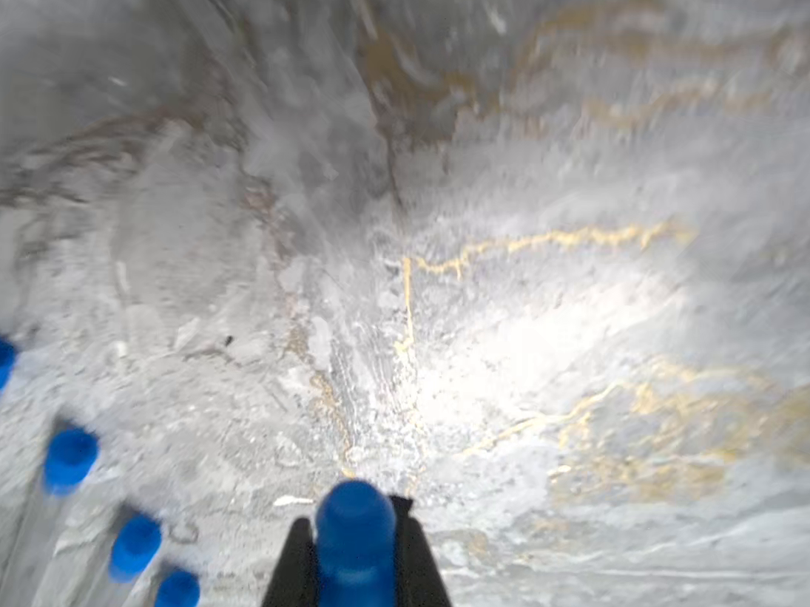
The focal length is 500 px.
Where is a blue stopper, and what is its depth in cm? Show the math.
Pixel: (355, 520)
Endpoints: (318, 561), (393, 561)
Apparent size = 393 - 318 = 75 px
Real size ≈ 1.2 cm
Distance = focal length · real size / apparent size = 500 · 1.2 / 75 = 8.0 cm
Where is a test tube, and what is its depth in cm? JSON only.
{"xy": [69, 462], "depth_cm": 18.0}
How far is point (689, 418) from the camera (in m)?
0.146
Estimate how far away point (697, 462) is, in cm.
15.0
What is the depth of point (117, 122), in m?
0.146
